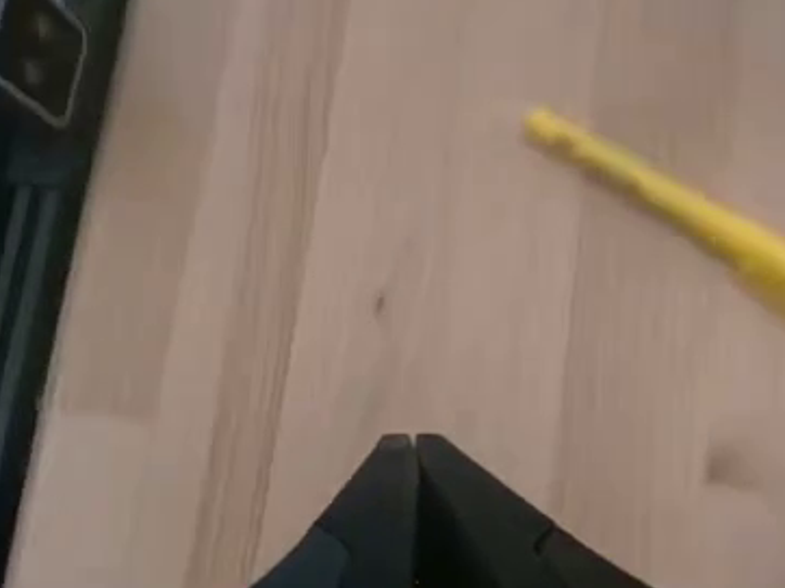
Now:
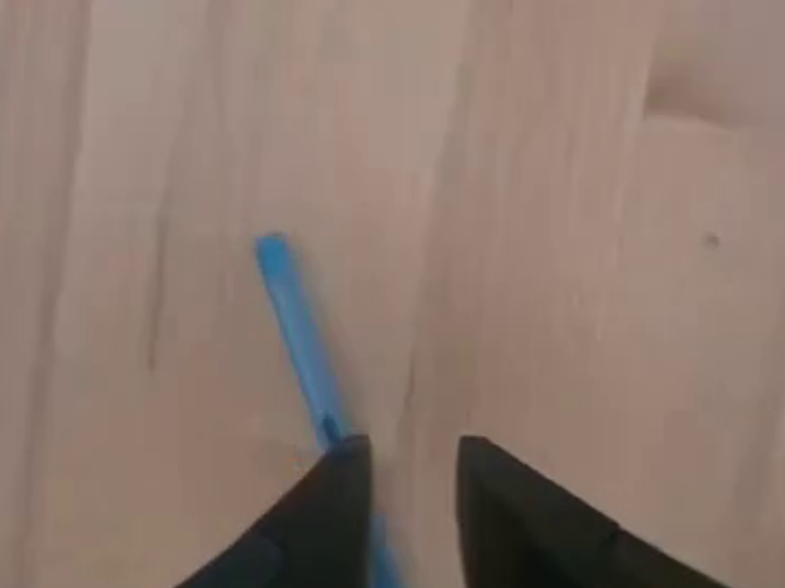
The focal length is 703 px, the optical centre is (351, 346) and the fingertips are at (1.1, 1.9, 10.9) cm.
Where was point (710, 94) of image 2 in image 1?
[759, 462]
